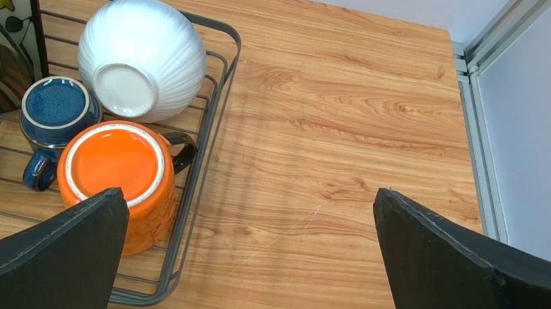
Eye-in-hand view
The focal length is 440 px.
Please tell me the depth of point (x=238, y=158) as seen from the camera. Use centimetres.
Around 46.1cm.
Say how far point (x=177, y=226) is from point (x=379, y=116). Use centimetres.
roughly 27.5cm
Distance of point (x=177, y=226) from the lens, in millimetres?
Roughly 403mm.
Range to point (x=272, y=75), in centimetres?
The camera is 52.2cm from point (x=272, y=75).
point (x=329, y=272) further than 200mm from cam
yes
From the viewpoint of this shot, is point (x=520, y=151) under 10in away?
no
